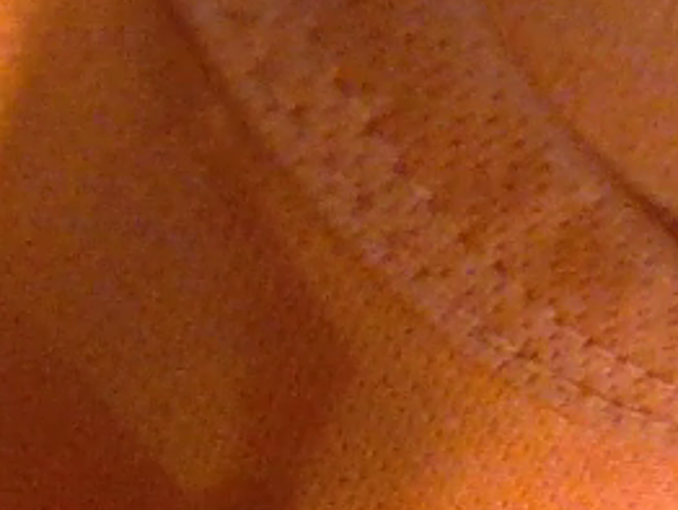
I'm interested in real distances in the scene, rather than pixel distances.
The direct distance between pixel (663, 475) and pixel (661, 381) works out to 1.0 centimeters.
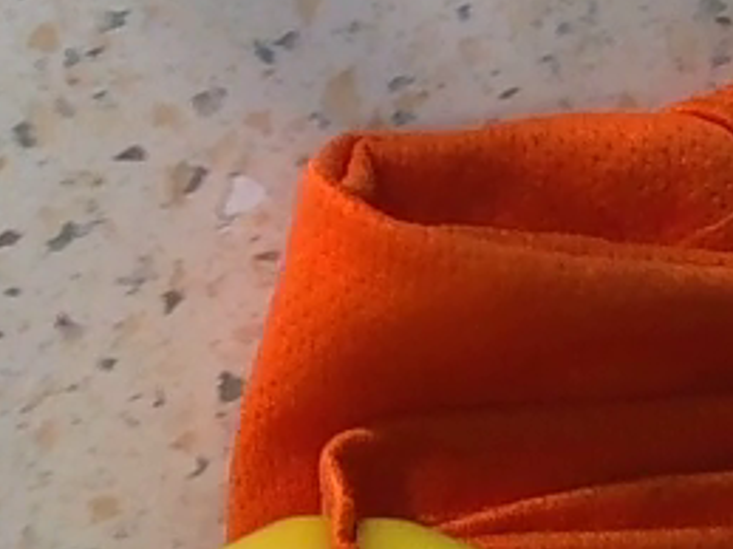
The direct distance between pixel (420, 547) and pixel (24, 244) works out to 4.6 centimeters.
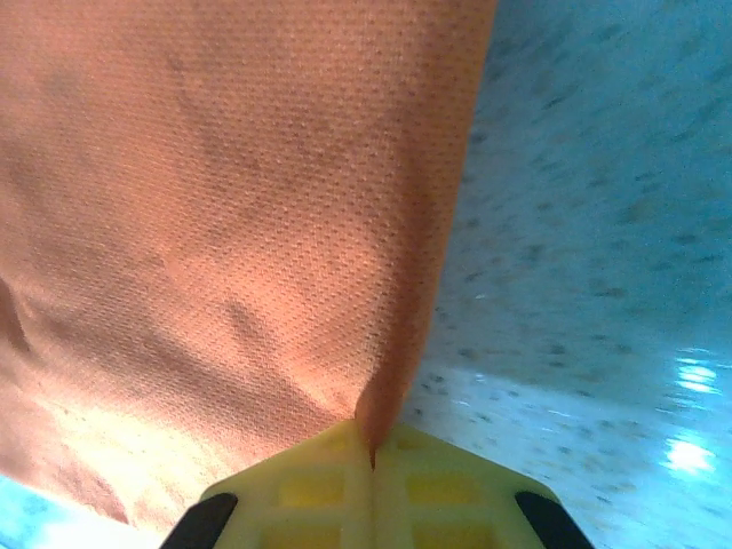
The direct distance between pixel (229, 154) and pixel (31, 516) works out to 28.6 centimeters.
